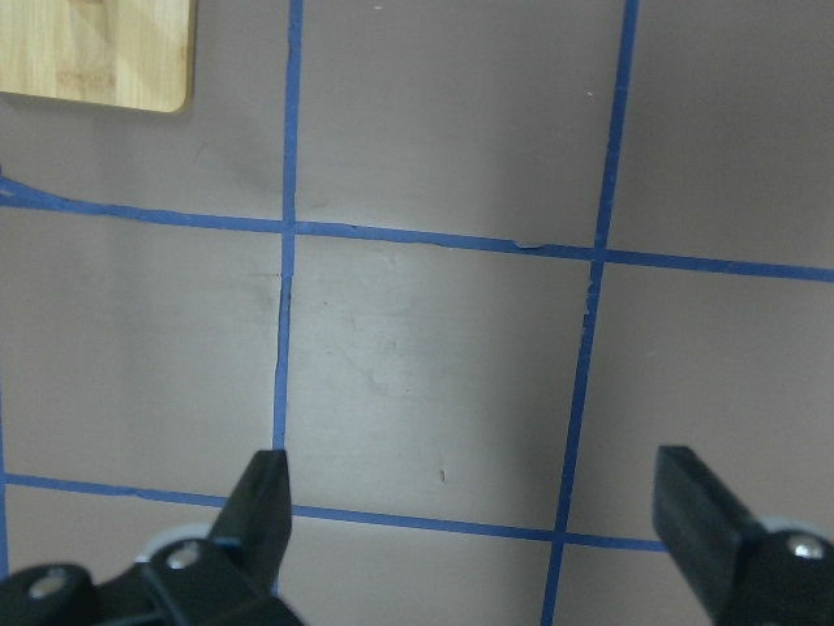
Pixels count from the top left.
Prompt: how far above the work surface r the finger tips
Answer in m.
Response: Roughly 0.320 meters

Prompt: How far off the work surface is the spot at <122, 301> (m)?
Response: Roughly 0.000 meters

